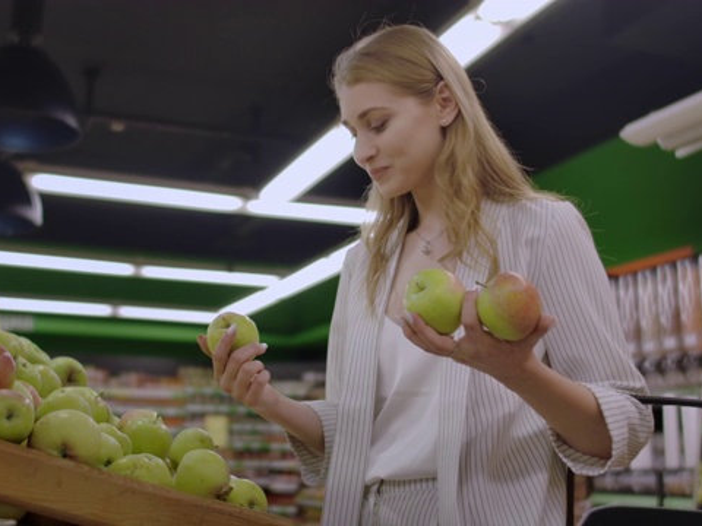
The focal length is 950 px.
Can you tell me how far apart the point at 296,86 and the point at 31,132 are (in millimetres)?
3438

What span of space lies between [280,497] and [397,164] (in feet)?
34.9

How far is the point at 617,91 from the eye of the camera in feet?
22.5

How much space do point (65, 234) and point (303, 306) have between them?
3822 millimetres

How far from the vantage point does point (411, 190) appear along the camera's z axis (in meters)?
1.90

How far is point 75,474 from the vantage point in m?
1.14

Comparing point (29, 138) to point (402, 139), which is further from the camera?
point (29, 138)

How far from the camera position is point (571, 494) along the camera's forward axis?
153 centimetres

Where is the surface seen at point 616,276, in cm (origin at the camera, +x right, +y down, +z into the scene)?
(155, 8, 560)

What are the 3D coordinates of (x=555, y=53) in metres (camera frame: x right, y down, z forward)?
(1.40, -1.44, 6.59)

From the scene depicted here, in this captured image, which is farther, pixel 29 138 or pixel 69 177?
pixel 69 177

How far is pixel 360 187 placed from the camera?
9893 mm

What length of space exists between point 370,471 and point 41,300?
1122 cm

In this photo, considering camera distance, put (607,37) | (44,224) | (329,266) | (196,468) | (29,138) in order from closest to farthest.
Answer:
(196,468)
(29,138)
(607,37)
(329,266)
(44,224)

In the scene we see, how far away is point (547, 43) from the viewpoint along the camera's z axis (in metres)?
6.47

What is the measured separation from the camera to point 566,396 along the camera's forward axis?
1392mm

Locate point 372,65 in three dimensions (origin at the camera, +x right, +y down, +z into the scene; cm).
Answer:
(4, -37, 179)

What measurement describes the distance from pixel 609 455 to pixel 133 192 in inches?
219

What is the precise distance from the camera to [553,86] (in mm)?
7110

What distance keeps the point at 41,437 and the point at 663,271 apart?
4.41m

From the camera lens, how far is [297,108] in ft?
26.7

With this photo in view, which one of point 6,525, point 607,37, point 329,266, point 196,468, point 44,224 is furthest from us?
point 44,224

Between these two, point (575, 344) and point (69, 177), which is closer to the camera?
point (575, 344)
